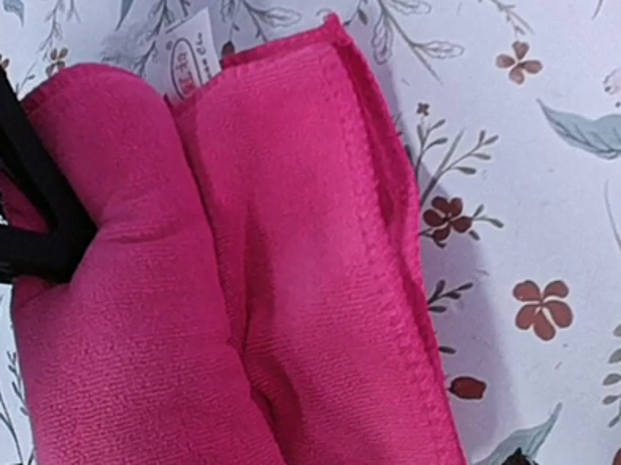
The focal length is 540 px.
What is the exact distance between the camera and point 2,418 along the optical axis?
0.663 feet

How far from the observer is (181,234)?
0.135m

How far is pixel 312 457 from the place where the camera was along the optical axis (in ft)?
0.434

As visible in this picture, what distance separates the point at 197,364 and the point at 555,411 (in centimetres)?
9.4

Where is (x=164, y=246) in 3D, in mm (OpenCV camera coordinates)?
(-36, 4, 130)

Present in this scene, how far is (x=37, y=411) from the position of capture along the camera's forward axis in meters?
0.119

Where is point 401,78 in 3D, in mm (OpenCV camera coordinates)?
(27, -45, 155)

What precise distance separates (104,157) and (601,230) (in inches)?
5.26

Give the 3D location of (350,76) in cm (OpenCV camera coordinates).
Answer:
(1.1, -4.3, 14.5)

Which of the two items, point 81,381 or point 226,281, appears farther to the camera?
point 226,281

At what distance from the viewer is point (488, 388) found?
13.7 cm

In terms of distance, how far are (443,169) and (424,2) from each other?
53 mm

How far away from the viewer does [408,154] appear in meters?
0.152

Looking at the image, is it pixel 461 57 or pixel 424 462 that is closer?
pixel 424 462

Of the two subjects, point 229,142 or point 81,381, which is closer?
point 81,381

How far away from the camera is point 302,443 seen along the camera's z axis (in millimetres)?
134

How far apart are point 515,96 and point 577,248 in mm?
45

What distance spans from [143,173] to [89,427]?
0.216 feet

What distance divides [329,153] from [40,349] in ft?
0.303

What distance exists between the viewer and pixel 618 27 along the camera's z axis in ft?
0.434

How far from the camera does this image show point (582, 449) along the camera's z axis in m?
0.125
